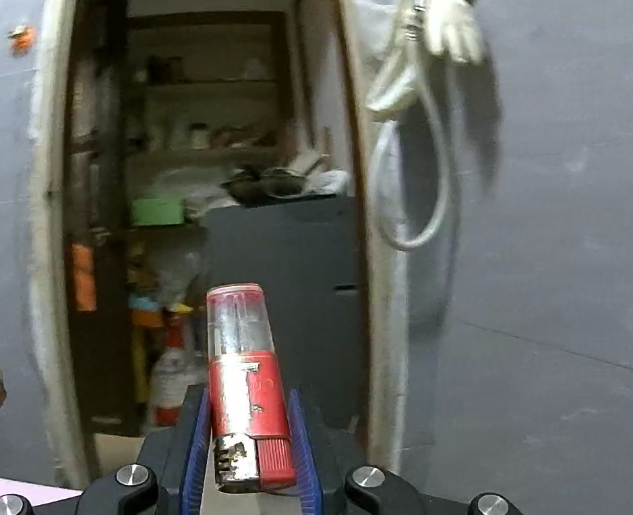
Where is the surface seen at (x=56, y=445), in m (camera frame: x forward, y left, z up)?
(0.678, 0.535, -0.394)

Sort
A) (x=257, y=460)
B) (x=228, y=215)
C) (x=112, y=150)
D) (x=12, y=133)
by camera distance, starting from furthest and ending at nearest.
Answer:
(x=112, y=150)
(x=228, y=215)
(x=12, y=133)
(x=257, y=460)

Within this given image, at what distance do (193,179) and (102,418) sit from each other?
3.954ft

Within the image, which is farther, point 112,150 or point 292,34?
point 292,34

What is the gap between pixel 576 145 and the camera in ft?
1.593

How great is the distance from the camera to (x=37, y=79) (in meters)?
0.678

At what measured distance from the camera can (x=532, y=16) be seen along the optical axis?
51.1 centimetres

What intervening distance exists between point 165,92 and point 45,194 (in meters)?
1.503

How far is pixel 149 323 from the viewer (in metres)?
1.560

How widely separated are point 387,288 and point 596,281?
472 mm

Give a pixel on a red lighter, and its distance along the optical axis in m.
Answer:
(248, 385), 0.119 m

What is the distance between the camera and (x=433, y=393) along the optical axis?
88.2 centimetres

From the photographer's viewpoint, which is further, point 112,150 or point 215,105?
point 215,105

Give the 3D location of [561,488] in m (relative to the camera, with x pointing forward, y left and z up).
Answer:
(0.479, -0.393, -0.331)

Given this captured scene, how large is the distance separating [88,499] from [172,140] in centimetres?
214.2

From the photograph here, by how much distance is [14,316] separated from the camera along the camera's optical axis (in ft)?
2.171

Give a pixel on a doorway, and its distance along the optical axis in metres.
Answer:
[207, 217], 1.126 metres

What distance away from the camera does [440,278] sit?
2.892 feet

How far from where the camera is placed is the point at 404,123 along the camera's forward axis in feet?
2.778
